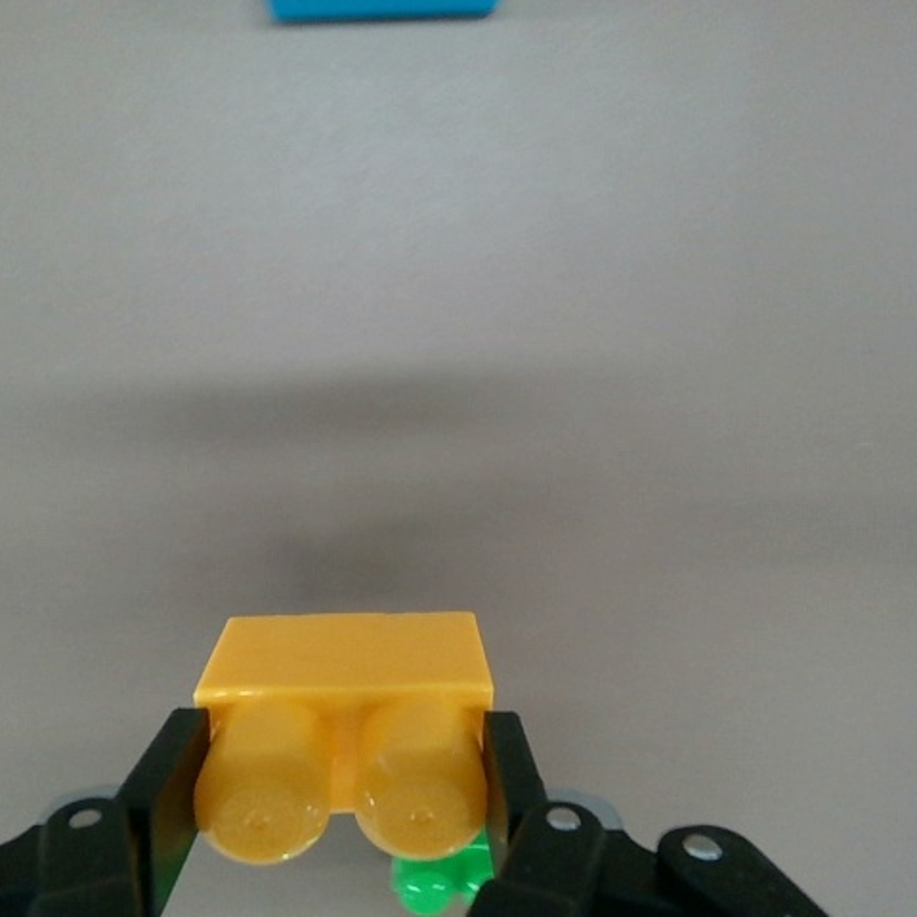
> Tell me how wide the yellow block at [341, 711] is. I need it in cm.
Around 5.3 cm across.
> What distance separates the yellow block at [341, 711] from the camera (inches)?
It's roughly 6.0 in from the lens.
